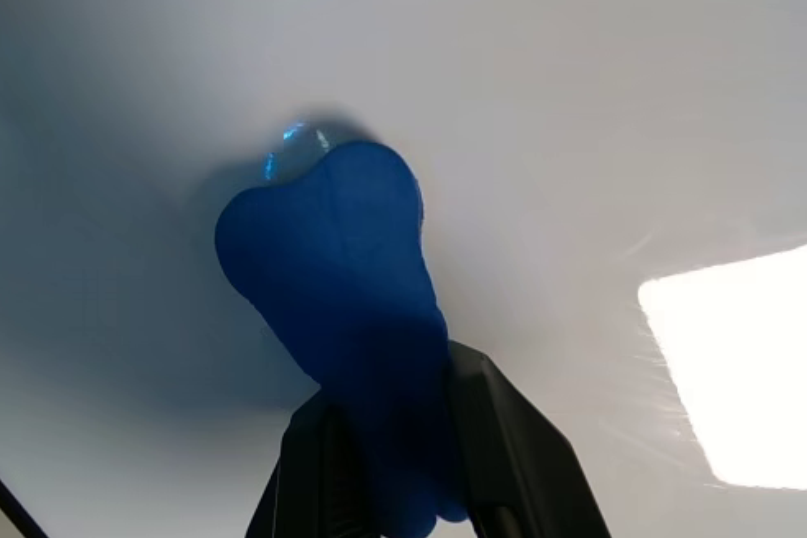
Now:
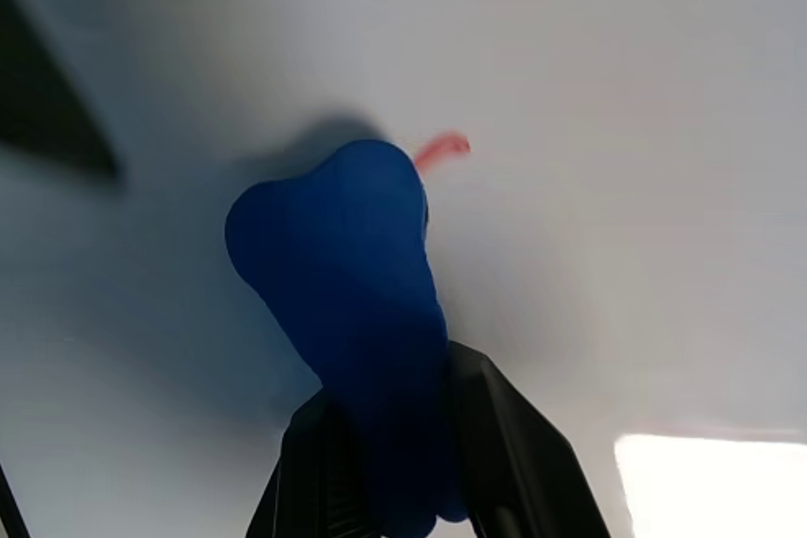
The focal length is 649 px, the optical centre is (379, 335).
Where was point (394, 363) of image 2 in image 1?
moved
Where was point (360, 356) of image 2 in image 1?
moved
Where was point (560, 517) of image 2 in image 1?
on the gripper
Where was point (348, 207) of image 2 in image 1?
moved
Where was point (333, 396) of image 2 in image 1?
on the gripper
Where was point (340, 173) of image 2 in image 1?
moved
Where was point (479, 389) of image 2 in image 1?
on the gripper
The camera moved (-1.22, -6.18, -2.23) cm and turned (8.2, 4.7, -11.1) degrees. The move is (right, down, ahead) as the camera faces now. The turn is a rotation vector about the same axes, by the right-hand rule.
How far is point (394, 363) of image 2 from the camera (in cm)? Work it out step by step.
Same point in image 1: it moved, so can't triangulate
Depth by eye ≈ 12.2 cm
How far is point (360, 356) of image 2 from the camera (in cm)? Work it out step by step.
Same point in image 1: it moved, so can't triangulate
Depth by eye ≈ 12.2 cm
